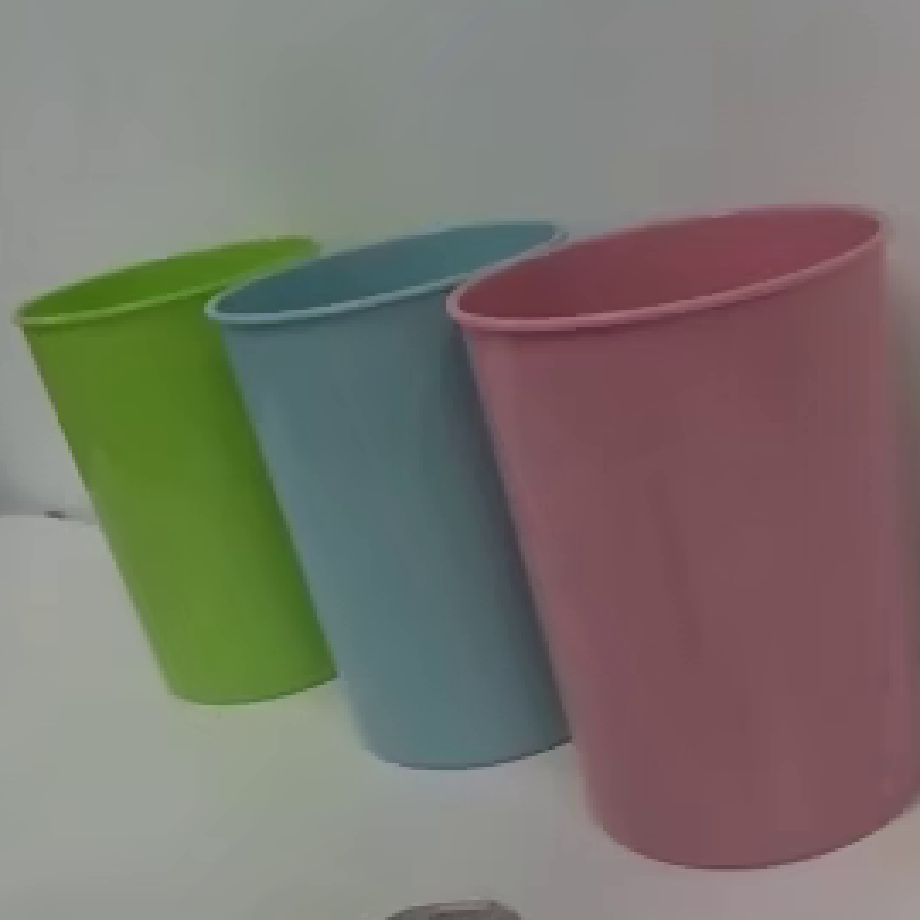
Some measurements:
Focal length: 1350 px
Suppose the lens faces south horizontally: is the pink bin at (700, 475) more to the west or east of the image centre?
West
If this photo were flipped left to right, which half would the part of the pink bin at (700, 475) appear in, right or left?
Left
